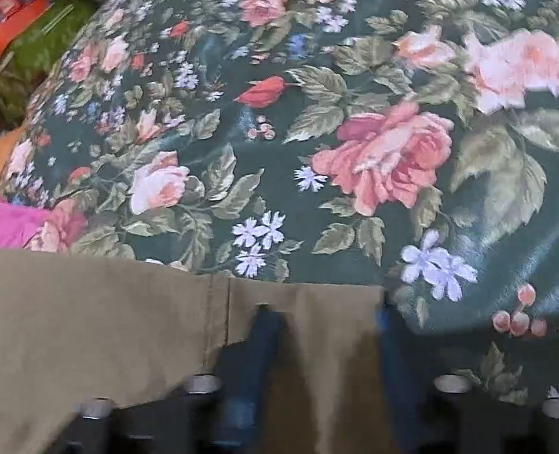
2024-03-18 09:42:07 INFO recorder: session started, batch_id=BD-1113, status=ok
need distance the spot seen at (61, 344) to the point at (519, 368)
Measure in cm. Just the number.
=> 16.0
How far does the point at (78, 269) lie from the point of view of this shot, in cm? Just the number.
=> 13.0
Am I right that the point at (208, 323) is closer to the camera than the point at (519, 368), or not? Return a boolean.
=> false
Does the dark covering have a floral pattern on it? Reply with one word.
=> Yes
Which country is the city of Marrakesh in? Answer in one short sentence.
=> Marrakesh is in Morocco.
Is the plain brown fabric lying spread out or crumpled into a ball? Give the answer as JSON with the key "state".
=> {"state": "spread out"}
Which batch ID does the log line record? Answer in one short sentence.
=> The batch ID recorded is BD-1113.
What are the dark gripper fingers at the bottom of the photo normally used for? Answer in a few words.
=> Grasping and holding objects
